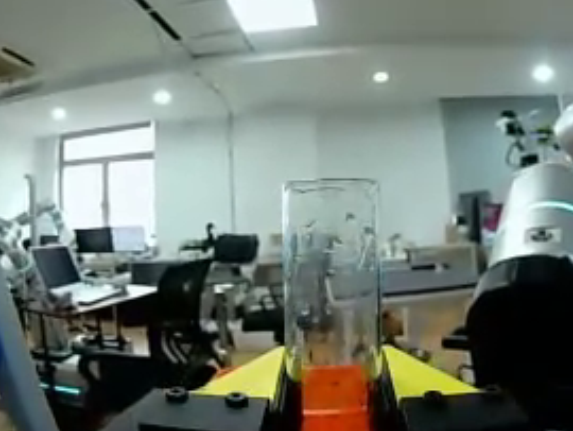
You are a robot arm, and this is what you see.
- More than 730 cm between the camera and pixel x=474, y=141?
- no
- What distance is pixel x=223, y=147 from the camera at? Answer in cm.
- The camera is separated from pixel x=223, y=147 by 551.1 cm.
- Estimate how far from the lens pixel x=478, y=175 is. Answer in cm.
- Along the camera's viewing axis, pixel x=478, y=175 is 514.2 cm out.
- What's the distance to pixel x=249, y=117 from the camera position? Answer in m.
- From where the picture was taken, pixel x=249, y=117 is about 5.494 m away.
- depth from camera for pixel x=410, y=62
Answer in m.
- Looking through the camera, pixel x=410, y=62 is about 4.031 m away.
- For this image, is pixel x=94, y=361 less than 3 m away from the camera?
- yes
